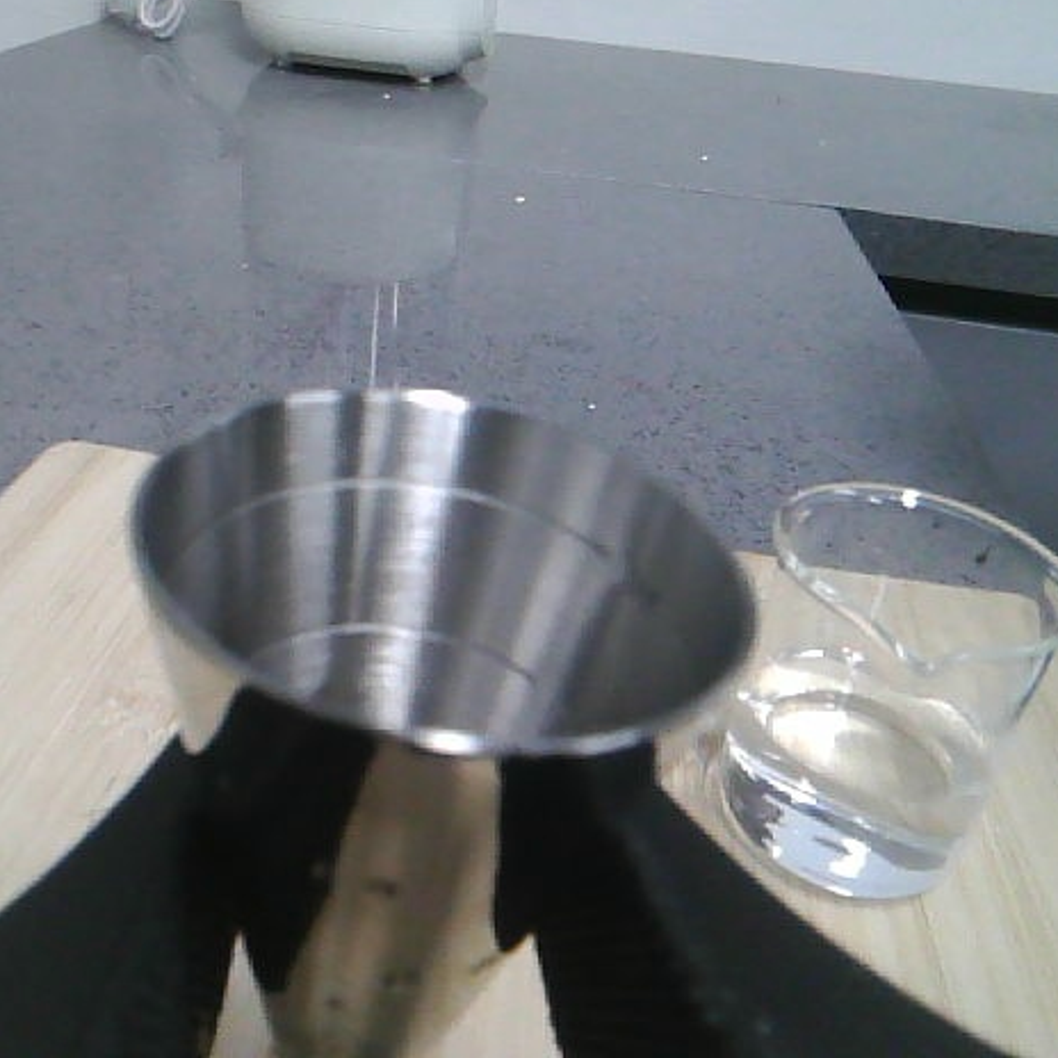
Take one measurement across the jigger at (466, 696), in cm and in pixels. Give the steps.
Real size ~ 4.4 cm
Opposite edges: (193, 762), (750, 629)
Size in the image = sqrt((750 - 193)**2 + (762 - 629)**2) = 573 px
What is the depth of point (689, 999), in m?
0.08
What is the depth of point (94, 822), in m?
0.09
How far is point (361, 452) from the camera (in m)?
0.11
